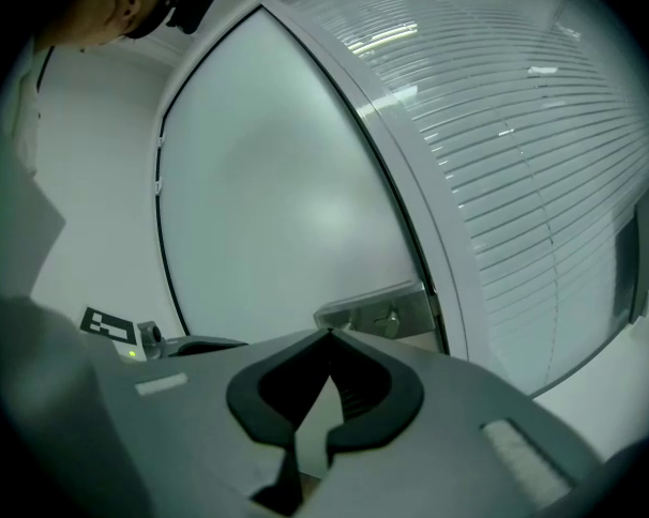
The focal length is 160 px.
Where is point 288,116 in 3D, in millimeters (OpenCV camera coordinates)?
(-70, -266, 237)

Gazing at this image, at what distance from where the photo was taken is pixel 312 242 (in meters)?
0.256

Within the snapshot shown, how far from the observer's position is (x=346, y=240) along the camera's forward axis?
233mm

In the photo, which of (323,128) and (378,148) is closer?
(378,148)

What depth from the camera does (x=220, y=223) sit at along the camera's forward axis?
1.127 ft

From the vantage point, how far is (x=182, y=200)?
42.4 centimetres

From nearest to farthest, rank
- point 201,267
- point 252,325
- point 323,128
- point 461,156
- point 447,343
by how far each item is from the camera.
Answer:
1. point 461,156
2. point 447,343
3. point 323,128
4. point 252,325
5. point 201,267

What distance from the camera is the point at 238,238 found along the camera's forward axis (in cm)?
32.2

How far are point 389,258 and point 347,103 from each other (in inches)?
10.11

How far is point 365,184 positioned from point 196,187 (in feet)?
1.559

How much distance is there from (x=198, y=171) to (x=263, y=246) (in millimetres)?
350

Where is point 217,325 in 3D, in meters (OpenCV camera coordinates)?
(-0.315, 0.200, 0.416)

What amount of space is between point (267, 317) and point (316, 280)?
5.87 inches

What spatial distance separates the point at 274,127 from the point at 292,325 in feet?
1.264

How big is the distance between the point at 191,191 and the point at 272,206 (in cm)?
35.5

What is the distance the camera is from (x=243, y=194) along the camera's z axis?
301mm

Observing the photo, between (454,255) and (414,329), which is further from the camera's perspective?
(414,329)

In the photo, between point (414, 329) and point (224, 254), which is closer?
point (414, 329)

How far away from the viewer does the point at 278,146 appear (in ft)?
0.833

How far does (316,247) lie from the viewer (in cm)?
25.4

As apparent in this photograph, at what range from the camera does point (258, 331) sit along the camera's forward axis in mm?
340

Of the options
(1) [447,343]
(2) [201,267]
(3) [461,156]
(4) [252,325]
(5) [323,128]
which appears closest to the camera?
(3) [461,156]

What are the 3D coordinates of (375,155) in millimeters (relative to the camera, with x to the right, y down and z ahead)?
(71, -146, 198)
